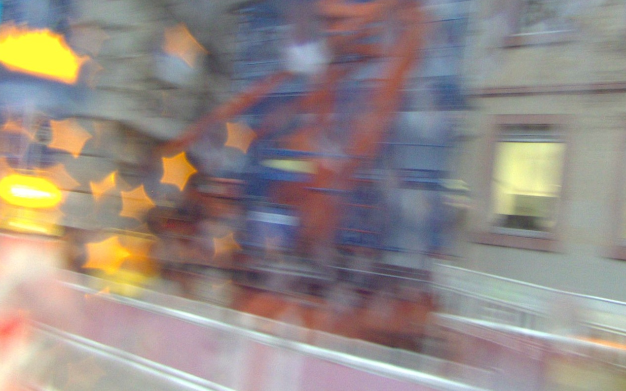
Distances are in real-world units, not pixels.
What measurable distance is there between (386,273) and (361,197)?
214 cm

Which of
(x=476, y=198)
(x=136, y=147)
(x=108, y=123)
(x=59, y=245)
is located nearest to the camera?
(x=59, y=245)

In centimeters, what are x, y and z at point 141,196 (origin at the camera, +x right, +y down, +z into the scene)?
(-189, 2, 555)

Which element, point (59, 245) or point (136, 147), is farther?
point (136, 147)

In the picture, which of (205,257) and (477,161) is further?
(477,161)

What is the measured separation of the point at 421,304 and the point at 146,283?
3.60 meters

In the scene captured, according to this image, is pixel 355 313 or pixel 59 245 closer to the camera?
pixel 59 245

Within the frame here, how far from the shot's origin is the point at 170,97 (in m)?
5.35

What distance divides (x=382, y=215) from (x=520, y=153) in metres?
6.91

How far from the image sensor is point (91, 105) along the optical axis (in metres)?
4.63

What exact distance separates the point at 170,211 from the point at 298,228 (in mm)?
1395

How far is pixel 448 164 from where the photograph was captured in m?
9.43

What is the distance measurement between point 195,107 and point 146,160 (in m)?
1.11

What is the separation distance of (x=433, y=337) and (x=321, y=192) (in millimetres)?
2440

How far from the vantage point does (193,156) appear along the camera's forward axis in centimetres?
648

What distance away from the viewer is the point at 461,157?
9.36 metres

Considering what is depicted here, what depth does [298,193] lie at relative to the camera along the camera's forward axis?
5754mm

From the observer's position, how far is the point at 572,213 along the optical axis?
8126 millimetres

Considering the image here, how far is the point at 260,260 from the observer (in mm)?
4801

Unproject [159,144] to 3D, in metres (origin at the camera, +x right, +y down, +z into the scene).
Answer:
(-1.74, -0.54, 5.74)

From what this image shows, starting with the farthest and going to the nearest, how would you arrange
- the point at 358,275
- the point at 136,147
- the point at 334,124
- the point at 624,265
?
the point at 358,275 > the point at 624,265 > the point at 334,124 > the point at 136,147

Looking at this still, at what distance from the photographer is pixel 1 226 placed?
2958 mm

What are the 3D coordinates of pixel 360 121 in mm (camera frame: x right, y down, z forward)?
(514, -753, 5278)
